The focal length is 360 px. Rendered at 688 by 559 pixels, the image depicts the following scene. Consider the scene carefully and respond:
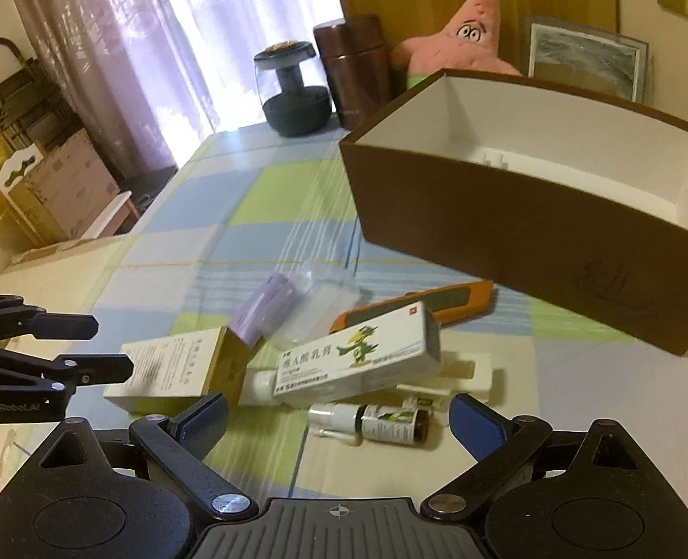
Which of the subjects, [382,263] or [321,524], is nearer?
[321,524]

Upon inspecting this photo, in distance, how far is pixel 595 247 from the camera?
21.7 cm

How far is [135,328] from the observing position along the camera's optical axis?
374mm

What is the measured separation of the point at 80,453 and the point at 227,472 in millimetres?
209

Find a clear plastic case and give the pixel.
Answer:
(325, 308)

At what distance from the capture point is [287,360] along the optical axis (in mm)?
271

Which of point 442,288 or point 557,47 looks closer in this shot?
point 442,288

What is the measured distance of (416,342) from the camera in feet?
0.672

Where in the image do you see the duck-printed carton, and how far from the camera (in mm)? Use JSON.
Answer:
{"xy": [360, 362], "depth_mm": 224}

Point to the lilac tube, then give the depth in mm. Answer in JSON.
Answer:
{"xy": [266, 313], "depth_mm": 325}

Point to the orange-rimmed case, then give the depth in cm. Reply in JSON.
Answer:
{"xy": [456, 299], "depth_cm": 29.1}

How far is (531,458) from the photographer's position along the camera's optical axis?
0.224ft

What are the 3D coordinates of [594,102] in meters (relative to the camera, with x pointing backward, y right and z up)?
(-0.323, 0.292, 0.213)

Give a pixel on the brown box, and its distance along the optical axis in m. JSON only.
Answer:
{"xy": [527, 244], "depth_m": 0.258}

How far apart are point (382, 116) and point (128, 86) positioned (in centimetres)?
176.7

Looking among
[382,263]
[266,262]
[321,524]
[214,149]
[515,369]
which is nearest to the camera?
[321,524]

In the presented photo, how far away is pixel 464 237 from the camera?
0.298 m

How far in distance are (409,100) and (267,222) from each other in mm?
227

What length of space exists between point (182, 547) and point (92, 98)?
224.7 centimetres

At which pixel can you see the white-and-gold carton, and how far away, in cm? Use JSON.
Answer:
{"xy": [177, 371], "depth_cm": 25.0}

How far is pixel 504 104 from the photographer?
15.99 inches

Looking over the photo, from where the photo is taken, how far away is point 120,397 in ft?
0.861

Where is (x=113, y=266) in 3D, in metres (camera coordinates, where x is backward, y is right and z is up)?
(-0.479, -0.345, 0.026)
